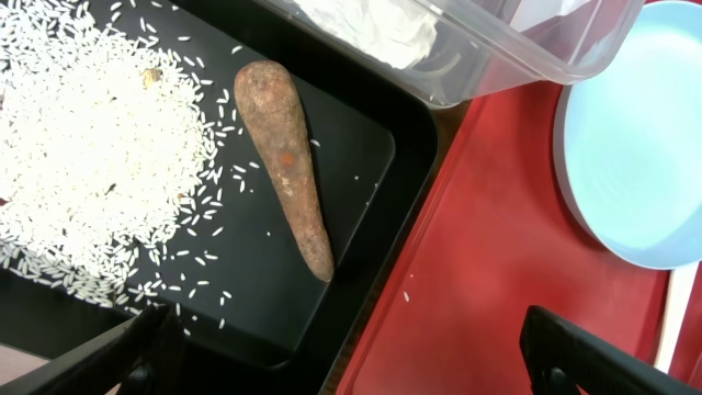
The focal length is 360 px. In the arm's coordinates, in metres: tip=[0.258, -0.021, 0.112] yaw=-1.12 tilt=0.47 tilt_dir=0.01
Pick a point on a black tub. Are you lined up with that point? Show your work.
Black tub: at (269, 356)
Spot straight below the gripper: (308, 252)
Offset right in the picture ≈ -0.022 m
Offset up in the picture ≈ -0.065 m
Picture right, in the arm's axes = (cos(yaw), sin(yaw)) = (cos(-1.12), sin(-1.12)) = (0.436, -0.900)
Picture up, in the arm's axes = (-sin(yaw), cos(yaw)) = (0.900, 0.436)
Move = offset right * picture right + offset up * picture up = -0.022 * (0.436, -0.900) + (-0.065) * (0.900, 0.436) = (-0.068, -0.009) m
Goal = tip + move = (0.258, -0.021) + (-0.068, -0.009) = (0.190, -0.030) m
Length of the move = sqrt((-0.068)^2 + (-0.009)^2) = 0.069 m
Lined up (within 0.02 m)? 0.069 >= 0.02, so no
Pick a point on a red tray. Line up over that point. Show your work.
Red tray: at (500, 256)
Spot straight below the gripper: (308, 252)
Offset right in the picture ≈ 0.133 m
Offset up in the picture ≈ -0.009 m
Picture right, in the arm's axes = (cos(yaw), sin(yaw)) = (cos(-1.12), sin(-1.12)) = (0.436, -0.900)
Picture up, in the arm's axes = (-sin(yaw), cos(yaw)) = (0.900, 0.436)
Move = offset right * picture right + offset up * picture up = 0.133 * (0.436, -0.900) + (-0.009) * (0.900, 0.436) = (0.050, -0.124) m
Goal = tip + move = (0.258, -0.021) + (0.050, -0.124) = (0.308, -0.145) m
Length of the move = sqrt(0.050^2 + (-0.124)^2) = 0.134 m
Lined up before the move (within 0.02 m)? 0.134 >= 0.02, so no
